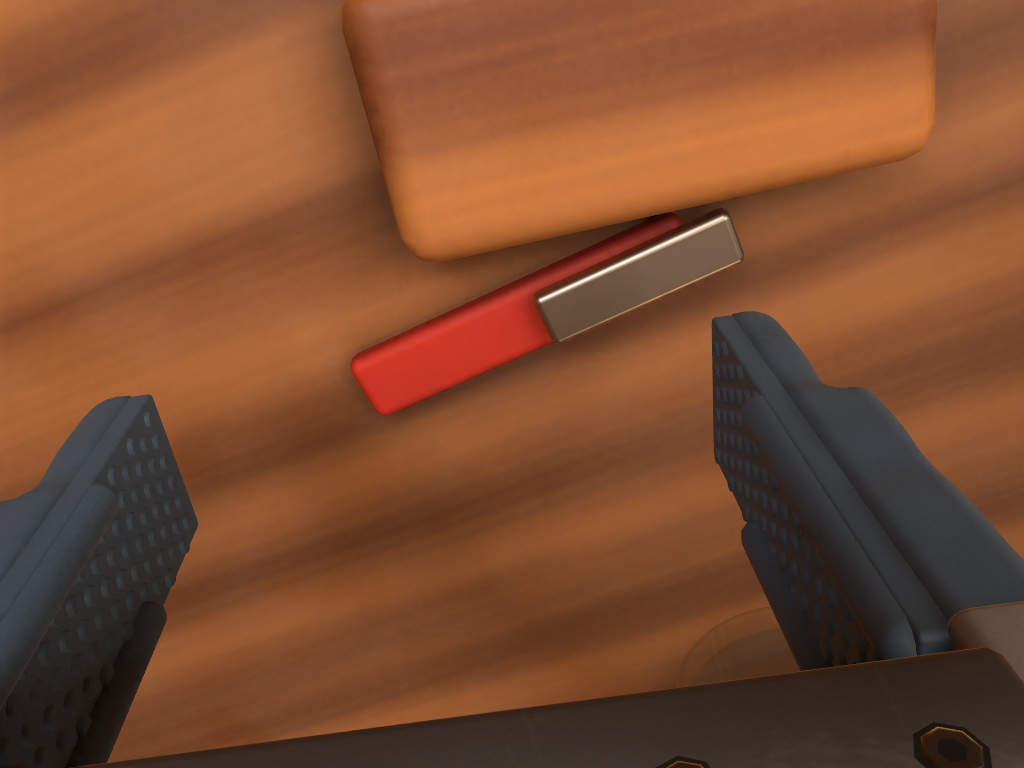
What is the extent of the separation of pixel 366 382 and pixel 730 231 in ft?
0.314

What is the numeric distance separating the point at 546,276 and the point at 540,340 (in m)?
0.017

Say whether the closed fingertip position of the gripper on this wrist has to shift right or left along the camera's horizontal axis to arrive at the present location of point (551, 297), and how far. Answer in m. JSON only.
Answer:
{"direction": "right", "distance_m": 0.021}

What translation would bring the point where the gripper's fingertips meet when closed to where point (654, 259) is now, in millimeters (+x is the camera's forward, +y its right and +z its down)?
(50, 45, -36)

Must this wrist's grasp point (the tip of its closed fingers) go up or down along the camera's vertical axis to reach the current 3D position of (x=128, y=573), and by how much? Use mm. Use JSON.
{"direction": "down", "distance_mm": 21}

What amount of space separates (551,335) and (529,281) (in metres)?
0.014

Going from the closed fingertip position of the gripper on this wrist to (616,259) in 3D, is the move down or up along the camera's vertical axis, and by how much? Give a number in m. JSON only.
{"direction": "up", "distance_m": 0.036}

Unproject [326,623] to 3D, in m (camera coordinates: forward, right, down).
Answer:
(0.266, -0.057, 0.073)

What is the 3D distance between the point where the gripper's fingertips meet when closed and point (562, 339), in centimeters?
6.5

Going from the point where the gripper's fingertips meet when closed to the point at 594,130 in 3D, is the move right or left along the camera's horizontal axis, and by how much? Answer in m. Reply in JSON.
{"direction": "right", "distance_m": 0.029}

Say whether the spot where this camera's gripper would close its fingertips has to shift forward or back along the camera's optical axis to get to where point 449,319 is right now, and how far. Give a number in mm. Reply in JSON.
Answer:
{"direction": "forward", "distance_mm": 62}

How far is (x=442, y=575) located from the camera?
260 millimetres

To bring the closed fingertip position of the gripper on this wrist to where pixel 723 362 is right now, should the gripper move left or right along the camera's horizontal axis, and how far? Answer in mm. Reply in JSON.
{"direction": "right", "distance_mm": 46}

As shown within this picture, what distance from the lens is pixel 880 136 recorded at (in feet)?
0.604

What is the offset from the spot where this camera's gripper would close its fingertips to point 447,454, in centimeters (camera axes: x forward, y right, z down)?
(8.7, -0.6, 1.2)

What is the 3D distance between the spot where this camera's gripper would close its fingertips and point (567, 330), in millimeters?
65

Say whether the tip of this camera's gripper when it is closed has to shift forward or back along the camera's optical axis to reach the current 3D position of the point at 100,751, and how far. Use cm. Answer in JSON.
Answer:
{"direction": "back", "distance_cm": 4.2}

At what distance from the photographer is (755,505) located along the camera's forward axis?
131 millimetres

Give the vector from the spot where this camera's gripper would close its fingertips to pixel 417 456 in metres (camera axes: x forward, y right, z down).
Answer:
(0.087, -0.014, 0.013)

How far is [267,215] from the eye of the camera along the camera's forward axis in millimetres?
207
